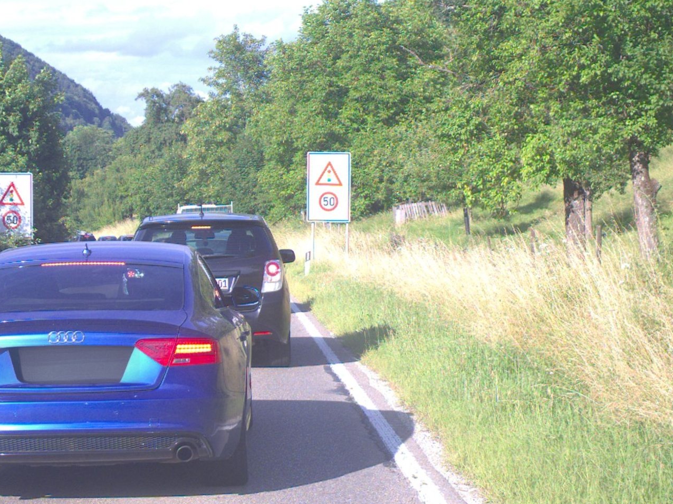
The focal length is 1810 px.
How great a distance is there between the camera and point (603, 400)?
1284 cm

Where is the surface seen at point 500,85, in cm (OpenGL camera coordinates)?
(283, 287, -3135)

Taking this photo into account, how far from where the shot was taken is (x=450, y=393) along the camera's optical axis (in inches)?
582

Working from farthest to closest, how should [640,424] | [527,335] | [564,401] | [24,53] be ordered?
[24,53] > [527,335] > [564,401] > [640,424]

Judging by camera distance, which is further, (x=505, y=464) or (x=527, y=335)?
(x=527, y=335)

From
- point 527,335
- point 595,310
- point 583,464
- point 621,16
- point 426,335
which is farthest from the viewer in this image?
point 621,16

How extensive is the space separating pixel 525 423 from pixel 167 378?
13.4ft

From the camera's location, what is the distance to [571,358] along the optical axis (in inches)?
575

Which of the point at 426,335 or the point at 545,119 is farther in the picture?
the point at 545,119

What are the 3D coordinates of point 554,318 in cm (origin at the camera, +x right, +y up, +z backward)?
(212, -65, -1770)

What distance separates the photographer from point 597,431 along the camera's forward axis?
11784 mm

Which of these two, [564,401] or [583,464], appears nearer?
[583,464]

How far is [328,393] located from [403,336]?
5.33m

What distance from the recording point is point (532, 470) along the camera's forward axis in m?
9.79

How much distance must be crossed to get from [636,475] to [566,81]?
16598 mm

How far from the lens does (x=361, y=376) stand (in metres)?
17.5

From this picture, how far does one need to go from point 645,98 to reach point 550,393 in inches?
479

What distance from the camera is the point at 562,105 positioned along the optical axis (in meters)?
25.2

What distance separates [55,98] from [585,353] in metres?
47.9

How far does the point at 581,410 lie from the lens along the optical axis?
39.2 ft

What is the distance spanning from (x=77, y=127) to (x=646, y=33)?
128 feet

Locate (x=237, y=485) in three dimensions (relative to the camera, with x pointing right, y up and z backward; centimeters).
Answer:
(-54, -126, -983)

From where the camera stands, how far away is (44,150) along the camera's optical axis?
60.5 metres
